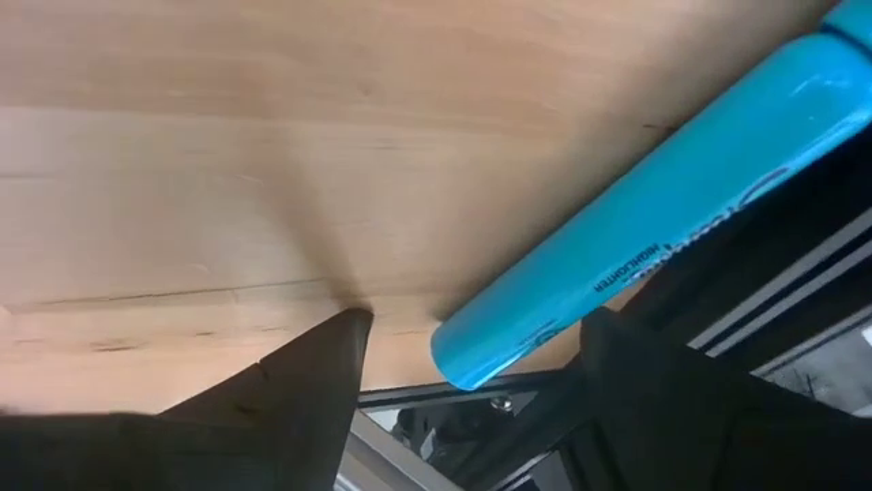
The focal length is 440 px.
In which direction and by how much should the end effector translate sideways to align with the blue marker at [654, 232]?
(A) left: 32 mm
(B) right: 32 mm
(B) right: 32 mm
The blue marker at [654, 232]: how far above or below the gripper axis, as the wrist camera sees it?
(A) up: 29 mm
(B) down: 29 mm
(A) up: 29 mm
